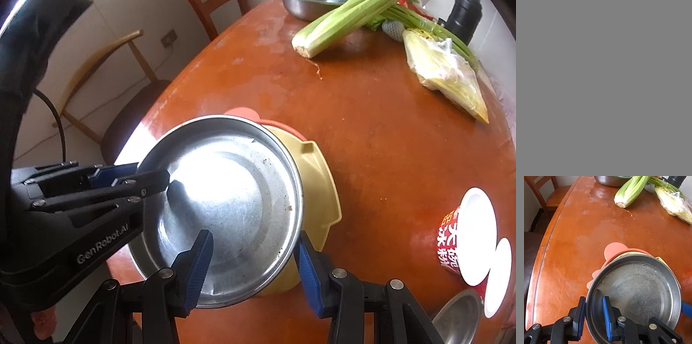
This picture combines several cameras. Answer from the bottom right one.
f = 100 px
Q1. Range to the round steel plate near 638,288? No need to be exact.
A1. 13 cm

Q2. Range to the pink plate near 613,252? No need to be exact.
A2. 18 cm

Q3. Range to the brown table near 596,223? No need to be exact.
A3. 23 cm

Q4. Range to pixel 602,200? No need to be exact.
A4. 28 cm

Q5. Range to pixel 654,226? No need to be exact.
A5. 27 cm

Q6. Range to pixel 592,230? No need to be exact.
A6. 22 cm

